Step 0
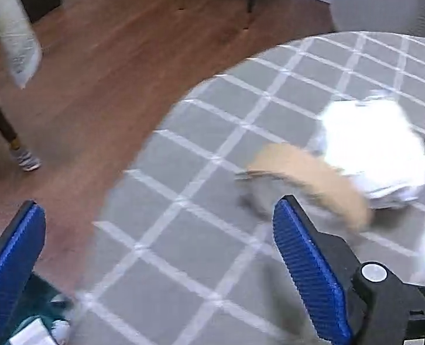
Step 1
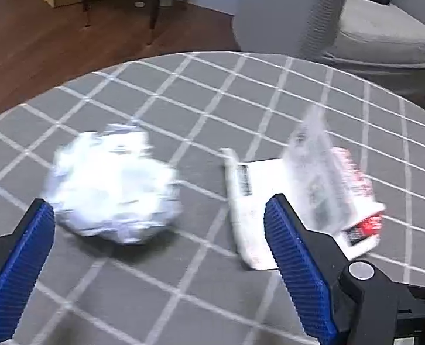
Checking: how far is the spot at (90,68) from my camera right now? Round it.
113 centimeters or so.
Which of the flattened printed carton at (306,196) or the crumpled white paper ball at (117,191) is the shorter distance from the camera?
That would be the crumpled white paper ball.
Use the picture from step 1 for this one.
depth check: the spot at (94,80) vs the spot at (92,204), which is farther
The spot at (94,80) is the more distant one.
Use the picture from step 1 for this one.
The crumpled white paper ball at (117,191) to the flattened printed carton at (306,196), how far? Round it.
10 centimeters or so.
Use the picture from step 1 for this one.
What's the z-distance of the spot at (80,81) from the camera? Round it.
Approximately 26 centimeters.
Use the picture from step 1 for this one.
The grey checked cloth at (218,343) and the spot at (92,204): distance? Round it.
The distance is about 9 centimeters.
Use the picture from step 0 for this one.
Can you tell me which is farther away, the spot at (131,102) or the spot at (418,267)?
It's the spot at (131,102).
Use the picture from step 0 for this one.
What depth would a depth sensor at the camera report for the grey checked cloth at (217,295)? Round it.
Its depth is about 15 centimeters.
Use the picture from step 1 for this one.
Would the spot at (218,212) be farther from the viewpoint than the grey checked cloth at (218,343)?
yes
